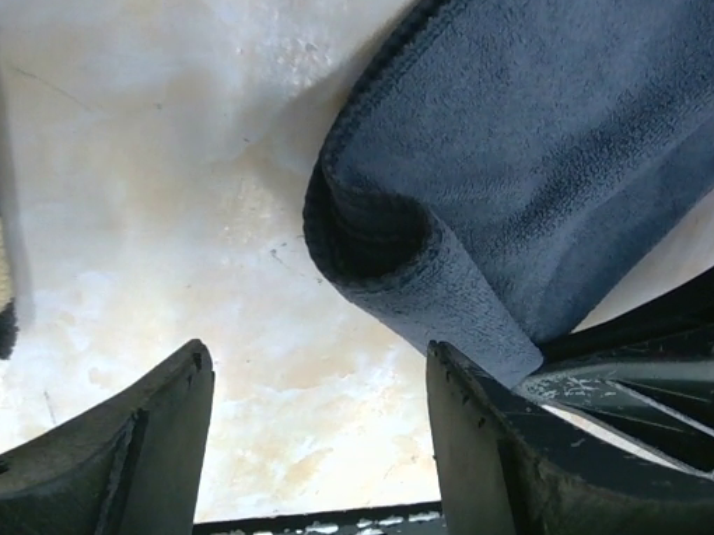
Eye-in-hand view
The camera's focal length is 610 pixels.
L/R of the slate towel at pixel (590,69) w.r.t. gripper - right
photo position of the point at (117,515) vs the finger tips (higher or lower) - lower
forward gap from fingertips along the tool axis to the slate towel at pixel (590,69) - 9 centimetres
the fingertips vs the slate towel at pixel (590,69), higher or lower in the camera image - lower
